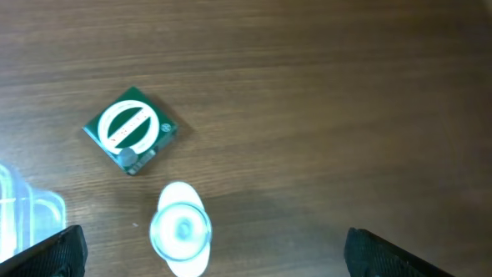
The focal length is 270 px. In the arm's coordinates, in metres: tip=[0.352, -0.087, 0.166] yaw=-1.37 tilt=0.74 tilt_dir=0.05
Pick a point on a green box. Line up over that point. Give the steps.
Green box: pixel (131, 129)
Where the gripper would land: (211, 236)
Offset right in the picture ≈ -0.068 m
Offset up in the picture ≈ 0.091 m
Picture right, in the arm's axes = (cos(yaw), sin(yaw)) = (cos(-1.37), sin(-1.37)) = (0.199, -0.980)
Picture up, in the arm's axes = (-sin(yaw), cos(yaw)) = (0.980, 0.199)
Move = offset right × picture right + offset up × picture up = -0.068 × (0.199, -0.980) + 0.091 × (0.980, 0.199) = (0.076, 0.085) m
New position = tip + move = (0.352, -0.087) + (0.076, 0.085) = (0.428, -0.002) m
Distance to move = √(0.076² + 0.085²) = 0.114 m
Already lined up (within 0.02 m)? 0.114 ≥ 0.02, so no
